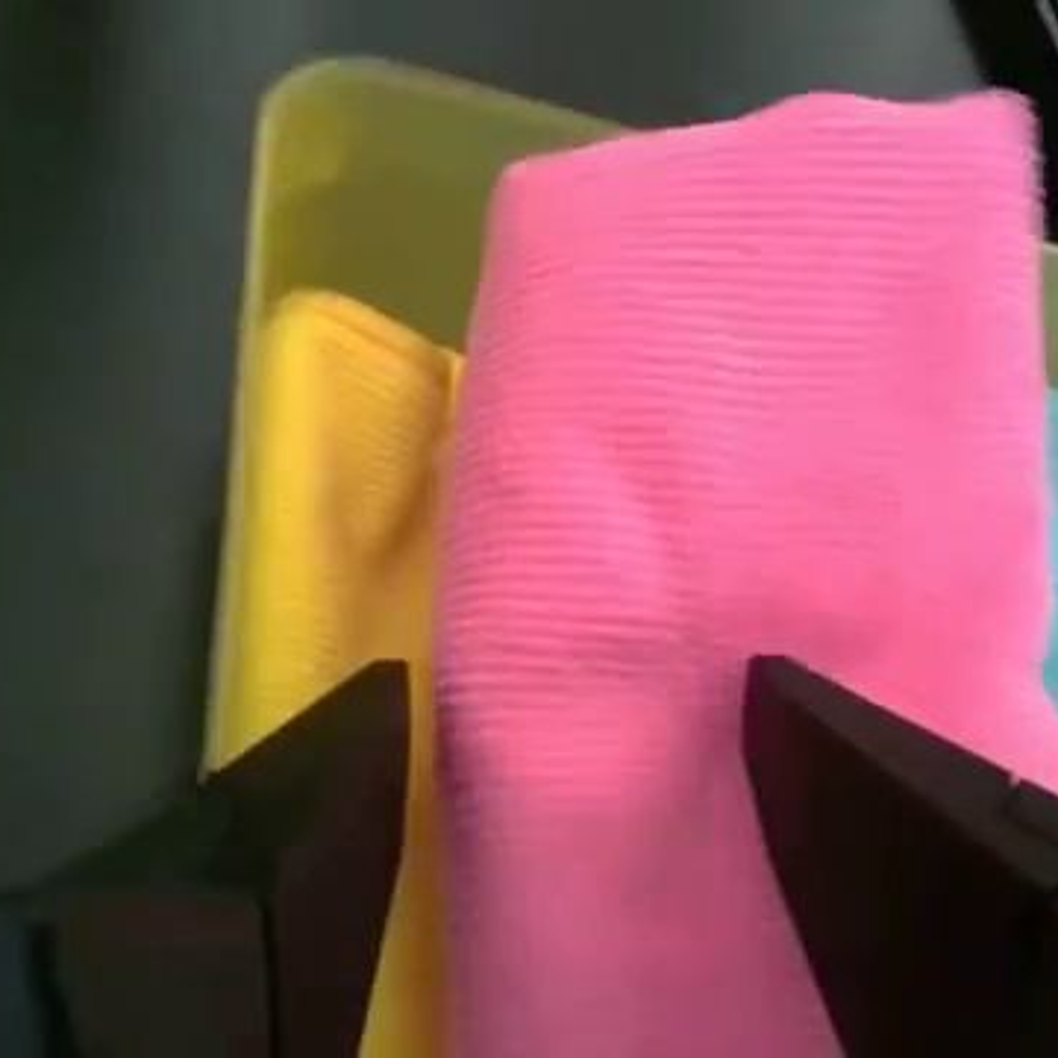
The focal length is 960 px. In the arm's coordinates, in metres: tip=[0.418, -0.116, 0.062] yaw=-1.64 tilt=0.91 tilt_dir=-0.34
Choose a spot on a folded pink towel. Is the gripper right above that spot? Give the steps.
Folded pink towel: pixel (715, 501)
Going straight down, the gripper lands at: (576, 696)
Gap right in the picture ≈ 0.013 m
Gap up in the picture ≈ 0.021 m
Picture right, in the arm's axes = (cos(yaw), sin(yaw)) = (cos(-1.64), sin(-1.64)) = (-0.069, -0.998)
Picture up, in the arm's axes = (-sin(yaw), cos(yaw)) = (0.998, -0.069)
Move = gap right * picture right + gap up * picture up = 0.013 * (-0.069, -0.998) + 0.021 * (0.998, -0.069) = (0.020, -0.014) m
Goal = tip + move = (0.418, -0.116) + (0.020, -0.014) = (0.438, -0.130) m
Distance to move = sqrt(0.020^2 + (-0.014)^2) = 0.024 m
Lined up (within 0.02 m)? 0.024 >= 0.02, so no
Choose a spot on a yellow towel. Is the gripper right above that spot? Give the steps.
Yellow towel: pixel (327, 442)
Going straight down, the gripper lands at: (576, 696)
Gap right in the picture ≈ -0.030 m
Gap up in the picture ≈ 0.037 m
Picture right, in the arm's axes = (cos(yaw), sin(yaw)) = (cos(-1.64), sin(-1.64)) = (-0.069, -0.998)
Picture up, in the arm's axes = (-sin(yaw), cos(yaw)) = (0.998, -0.069)
Move = gap right * picture right + gap up * picture up = -0.030 * (-0.069, -0.998) + 0.037 * (0.998, -0.069) = (0.039, 0.027) m
Goal = tip + move = (0.418, -0.116) + (0.039, 0.027) = (0.457, -0.089) m
Distance to move = sqrt(0.039^2 + 0.027^2) = 0.047 m
Lined up (within 0.02 m)? 0.047 >= 0.02, so no
